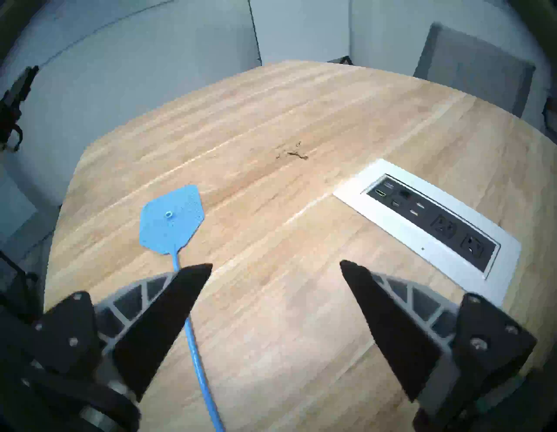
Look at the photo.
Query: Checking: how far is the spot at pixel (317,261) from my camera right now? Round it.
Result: 24 centimetres.
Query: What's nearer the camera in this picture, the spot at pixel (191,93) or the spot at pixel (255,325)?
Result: The spot at pixel (255,325).
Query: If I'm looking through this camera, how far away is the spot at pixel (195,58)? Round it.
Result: 177 centimetres.
